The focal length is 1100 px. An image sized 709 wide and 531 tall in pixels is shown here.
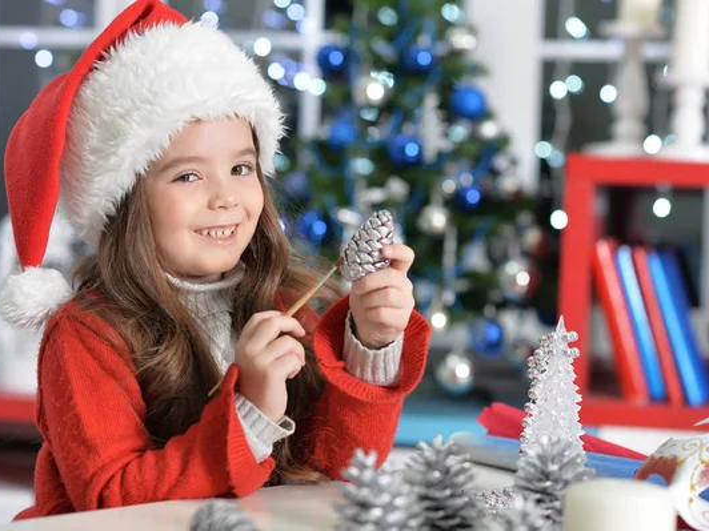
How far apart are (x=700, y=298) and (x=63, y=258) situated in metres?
1.65

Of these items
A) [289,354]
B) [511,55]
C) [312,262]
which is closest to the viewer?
[289,354]

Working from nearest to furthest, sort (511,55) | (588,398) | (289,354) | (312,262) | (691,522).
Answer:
(691,522) → (289,354) → (312,262) → (588,398) → (511,55)

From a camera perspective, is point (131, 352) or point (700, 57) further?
point (700, 57)

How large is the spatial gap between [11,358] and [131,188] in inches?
63.4

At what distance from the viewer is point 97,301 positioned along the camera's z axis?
4.05 feet

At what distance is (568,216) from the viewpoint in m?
2.33

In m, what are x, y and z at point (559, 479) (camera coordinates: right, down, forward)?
(0.14, 0.15, 0.75)

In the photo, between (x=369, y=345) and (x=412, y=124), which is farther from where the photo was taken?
(x=412, y=124)

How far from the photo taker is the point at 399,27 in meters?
2.65

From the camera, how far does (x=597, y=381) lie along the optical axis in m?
2.58

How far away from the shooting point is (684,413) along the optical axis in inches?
88.6

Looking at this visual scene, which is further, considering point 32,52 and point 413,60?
point 32,52

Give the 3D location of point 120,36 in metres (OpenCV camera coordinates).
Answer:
(-0.27, -0.27, 1.29)

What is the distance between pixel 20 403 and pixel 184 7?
3.98 feet

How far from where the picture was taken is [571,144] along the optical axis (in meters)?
2.93

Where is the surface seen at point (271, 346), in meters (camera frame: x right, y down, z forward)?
(-0.08, 0.08, 1.05)

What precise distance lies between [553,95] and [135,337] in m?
2.00

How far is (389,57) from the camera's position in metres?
2.68

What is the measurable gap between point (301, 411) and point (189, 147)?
33 centimetres

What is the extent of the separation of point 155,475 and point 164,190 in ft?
1.12

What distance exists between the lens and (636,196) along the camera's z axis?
9.09 ft

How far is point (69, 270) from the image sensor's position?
1420mm
